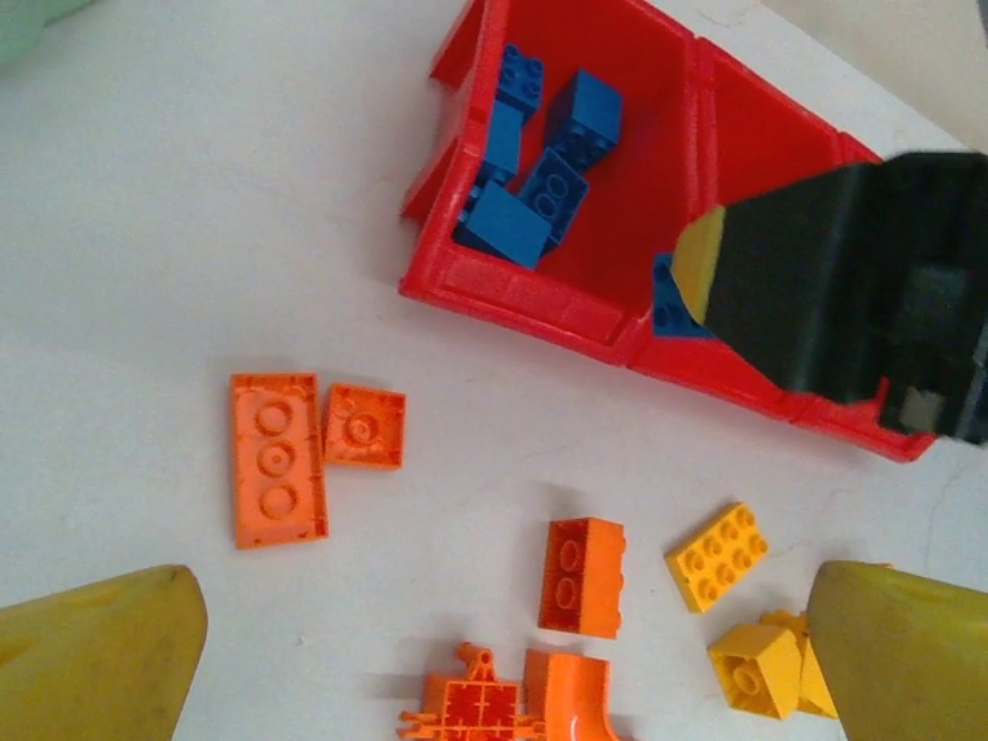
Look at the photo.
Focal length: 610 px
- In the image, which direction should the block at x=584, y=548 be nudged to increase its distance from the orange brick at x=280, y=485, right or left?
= right
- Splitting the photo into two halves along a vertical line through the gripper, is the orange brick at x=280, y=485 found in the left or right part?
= left
